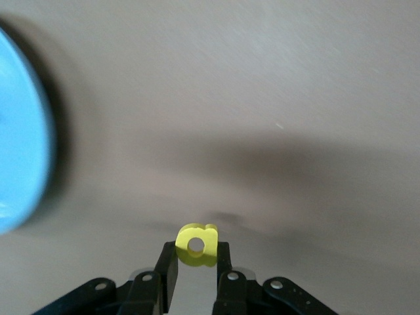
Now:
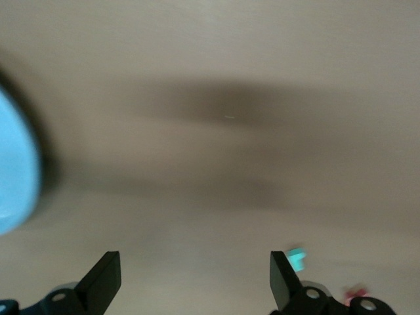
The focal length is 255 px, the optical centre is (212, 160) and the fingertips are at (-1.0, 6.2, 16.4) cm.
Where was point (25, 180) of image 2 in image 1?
[31, 182]
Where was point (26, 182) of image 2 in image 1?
[31, 184]
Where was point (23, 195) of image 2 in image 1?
[25, 196]
